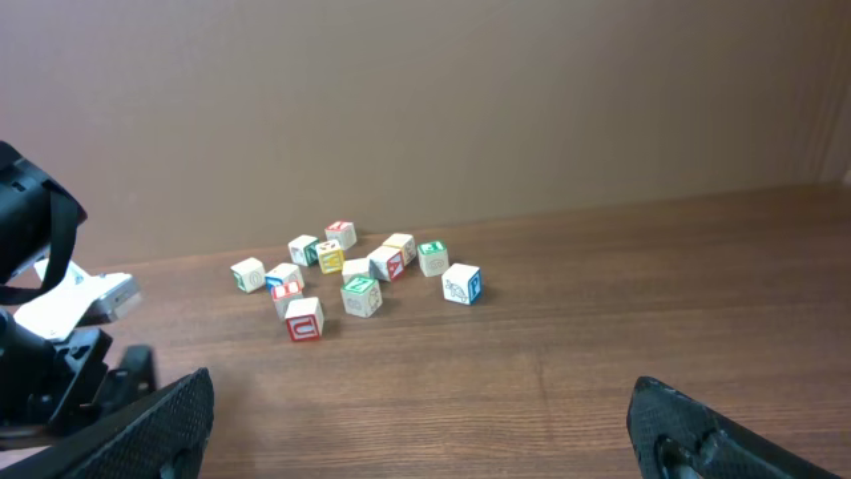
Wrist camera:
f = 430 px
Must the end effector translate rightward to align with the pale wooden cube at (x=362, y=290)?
No
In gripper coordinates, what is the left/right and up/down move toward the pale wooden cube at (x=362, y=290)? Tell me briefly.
It's 6.3 centimetres left and 16.4 centimetres down.
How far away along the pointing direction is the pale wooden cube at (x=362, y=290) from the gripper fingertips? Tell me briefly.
Something like 31.2 centimetres.
